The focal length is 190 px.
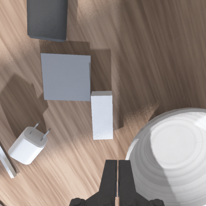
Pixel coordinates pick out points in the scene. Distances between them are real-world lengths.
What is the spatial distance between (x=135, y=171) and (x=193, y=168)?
0.075m

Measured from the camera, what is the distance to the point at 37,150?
195 mm

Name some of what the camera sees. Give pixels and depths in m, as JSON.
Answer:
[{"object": "block", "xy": [102, 114], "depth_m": 0.188}, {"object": "charger", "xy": [28, 145], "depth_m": 0.192}, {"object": "tile", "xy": [66, 76], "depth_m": 0.187}, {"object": "bowl", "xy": [188, 158], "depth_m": 0.219}]

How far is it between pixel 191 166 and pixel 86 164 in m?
0.127

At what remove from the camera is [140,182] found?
0.675ft

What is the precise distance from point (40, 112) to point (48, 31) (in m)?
0.085

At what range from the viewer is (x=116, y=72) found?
0.190 m

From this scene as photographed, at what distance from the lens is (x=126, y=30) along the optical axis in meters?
0.176

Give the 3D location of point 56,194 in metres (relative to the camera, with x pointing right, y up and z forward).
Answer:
(-0.058, -0.114, 0.244)

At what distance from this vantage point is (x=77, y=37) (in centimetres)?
17.9

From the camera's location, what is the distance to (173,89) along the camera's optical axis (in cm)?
19.5

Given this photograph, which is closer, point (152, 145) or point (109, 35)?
point (109, 35)

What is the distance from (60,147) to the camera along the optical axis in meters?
0.220

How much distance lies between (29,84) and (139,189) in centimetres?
15.8

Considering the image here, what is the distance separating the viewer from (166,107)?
0.202 m

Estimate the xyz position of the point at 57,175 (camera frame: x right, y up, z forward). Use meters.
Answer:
(-0.054, -0.087, 0.234)

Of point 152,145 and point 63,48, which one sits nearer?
point 63,48
